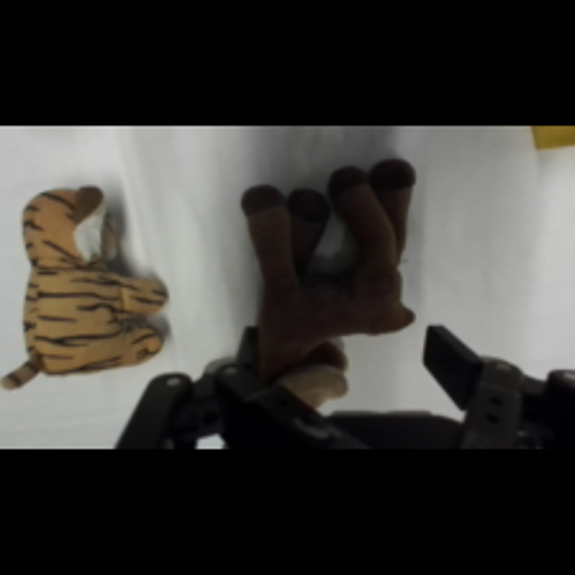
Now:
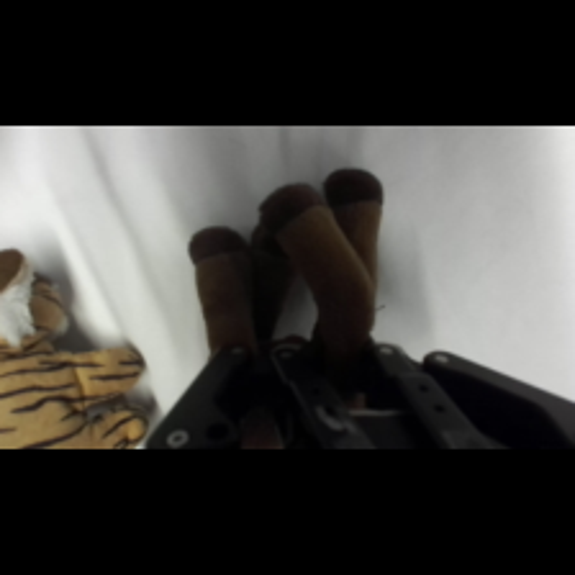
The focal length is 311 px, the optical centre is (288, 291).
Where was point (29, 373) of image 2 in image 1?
[91, 282]
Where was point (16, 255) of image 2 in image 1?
[98, 192]
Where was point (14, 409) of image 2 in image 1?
[78, 306]
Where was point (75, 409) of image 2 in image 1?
[116, 318]
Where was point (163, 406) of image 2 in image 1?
[175, 333]
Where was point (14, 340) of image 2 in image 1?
[86, 255]
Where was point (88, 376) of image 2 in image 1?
[129, 295]
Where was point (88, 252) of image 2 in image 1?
[144, 200]
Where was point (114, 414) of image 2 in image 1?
[140, 329]
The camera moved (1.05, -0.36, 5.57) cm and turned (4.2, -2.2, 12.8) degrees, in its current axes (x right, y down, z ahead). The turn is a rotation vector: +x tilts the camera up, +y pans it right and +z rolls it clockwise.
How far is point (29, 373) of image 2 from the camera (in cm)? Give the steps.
Match in image 1: (91, 282)
Lens distortion: small
With the camera's turn undone = (91, 282) rotated by (-4.2, 2.2, -12.8) degrees = (112, 346)
Parallax in x = 112 - 29 = 83 px
Pixels from centre = 112 - 288 = -176 px
Depth = (focal length × move right - pixels from centre × move ahead) / parallax = (311 × 1.05 - (-176) × 5.57) / 83 = (326.55 - (-980.32)) / 83 = 1306.87 / 83 = 15.7 cm
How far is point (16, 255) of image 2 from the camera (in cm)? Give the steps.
Match in image 1: (98, 192)
Lens distortion: small
With the camera's turn undone = (98, 192) rotated by (-4.2, 2.2, -12.8) degrees = (103, 260)
Parallax in x = 103 - 16 = 87 px
Pixels from centre = 103 - 288 = -185 px
Depth = (focal length × move right - pixels from centre × move ahead) / parallax = (311 × 1.05 - (-185) × 5.57) / 87 = (326.55 - (-1030.45)) / 87 = 1357 / 87 = 15.6 cm
